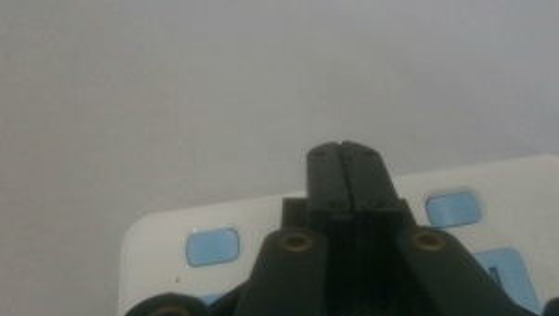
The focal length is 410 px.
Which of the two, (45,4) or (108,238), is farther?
(45,4)

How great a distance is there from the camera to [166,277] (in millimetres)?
137

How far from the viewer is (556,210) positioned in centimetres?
13.4

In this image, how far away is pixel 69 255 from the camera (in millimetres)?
174

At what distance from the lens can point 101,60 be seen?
0.711 feet

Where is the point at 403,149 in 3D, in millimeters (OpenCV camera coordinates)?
(57, -4, 182)

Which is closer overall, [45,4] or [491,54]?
[491,54]

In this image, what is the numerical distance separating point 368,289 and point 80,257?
0.138 metres

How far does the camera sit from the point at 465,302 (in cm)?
5.5

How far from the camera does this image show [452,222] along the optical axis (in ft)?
0.445

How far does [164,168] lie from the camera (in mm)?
188

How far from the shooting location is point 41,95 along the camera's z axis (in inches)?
8.26

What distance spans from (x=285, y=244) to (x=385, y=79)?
0.147 m

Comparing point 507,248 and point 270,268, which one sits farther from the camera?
point 507,248

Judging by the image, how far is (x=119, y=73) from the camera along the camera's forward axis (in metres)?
0.212

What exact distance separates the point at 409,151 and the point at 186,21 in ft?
0.455

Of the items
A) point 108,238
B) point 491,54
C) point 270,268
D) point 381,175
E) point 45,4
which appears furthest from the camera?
point 45,4

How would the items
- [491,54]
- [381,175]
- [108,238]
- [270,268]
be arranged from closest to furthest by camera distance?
[270,268] < [381,175] < [108,238] < [491,54]

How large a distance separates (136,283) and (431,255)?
105 mm

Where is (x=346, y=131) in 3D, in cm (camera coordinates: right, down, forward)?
(3.2, -1.3, 18.9)

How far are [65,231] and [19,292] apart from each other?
0.092ft

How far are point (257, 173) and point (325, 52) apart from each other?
7.5 centimetres

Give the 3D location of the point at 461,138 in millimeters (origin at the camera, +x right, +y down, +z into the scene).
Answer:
(85, -9, 182)
